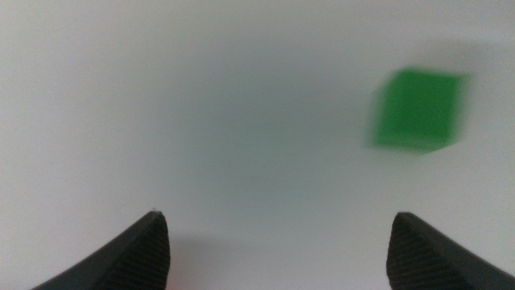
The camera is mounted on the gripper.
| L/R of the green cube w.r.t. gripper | right |
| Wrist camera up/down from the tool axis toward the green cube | up |
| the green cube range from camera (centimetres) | 26 |
